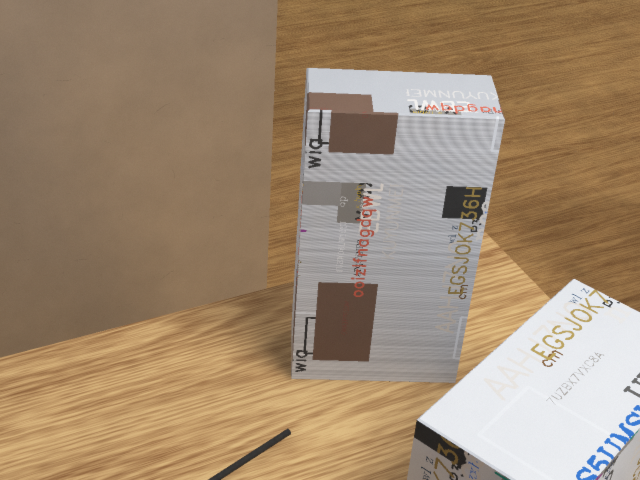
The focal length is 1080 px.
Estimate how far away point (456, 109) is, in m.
0.478
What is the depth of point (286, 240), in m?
1.841
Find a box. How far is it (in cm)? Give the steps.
Position in the image: (390, 221)
Edges: (298, 221), (483, 232)
Span in the image = sqrt((483 - 298)^2 + (232 - 221)^2) = 185 px
Real span: about 8.8 cm
Distance from the camera = focal length * real span / span in the image = 1080 * 8.8 / 185 = 51.4 cm
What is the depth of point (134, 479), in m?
0.509
